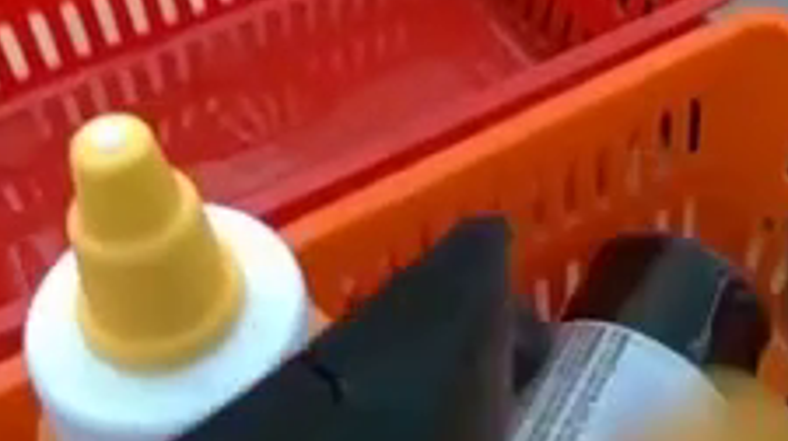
open gripper how much for the yellow cap near (162, 285) in centimeters? No need to be exact. Return JSON.
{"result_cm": 1}
